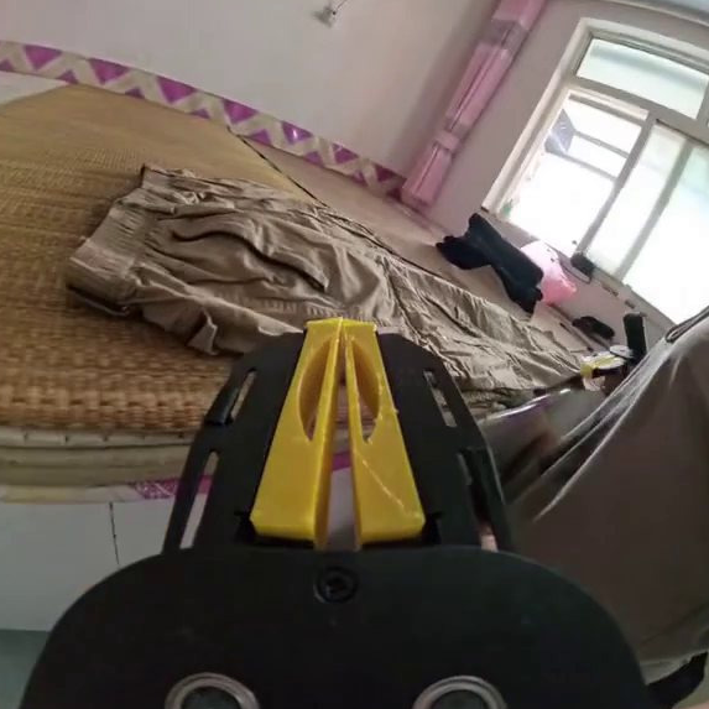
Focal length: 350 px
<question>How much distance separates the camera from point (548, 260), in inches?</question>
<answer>~85.1 inches</answer>
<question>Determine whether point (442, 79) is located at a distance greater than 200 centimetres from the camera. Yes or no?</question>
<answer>yes</answer>
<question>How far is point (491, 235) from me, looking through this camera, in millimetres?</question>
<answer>~1718 millimetres</answer>
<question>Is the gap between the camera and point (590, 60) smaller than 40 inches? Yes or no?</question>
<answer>no</answer>
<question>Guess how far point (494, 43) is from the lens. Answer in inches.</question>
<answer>~106.0 inches</answer>
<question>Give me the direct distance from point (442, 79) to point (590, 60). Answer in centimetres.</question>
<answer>~180.9 centimetres</answer>
